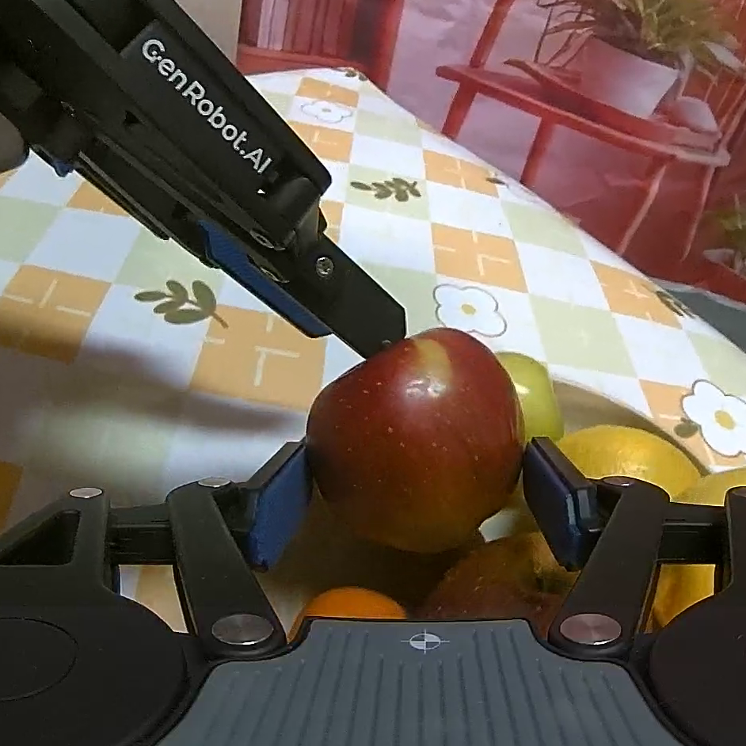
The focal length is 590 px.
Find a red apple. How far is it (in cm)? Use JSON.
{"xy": [418, 438], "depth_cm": 12.3}
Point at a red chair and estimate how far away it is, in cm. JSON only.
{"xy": [561, 108], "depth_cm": 77.6}
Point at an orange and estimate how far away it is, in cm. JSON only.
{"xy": [351, 604], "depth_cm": 15.0}
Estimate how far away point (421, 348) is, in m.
0.14
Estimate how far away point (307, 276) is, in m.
0.15
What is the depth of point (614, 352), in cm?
32.0
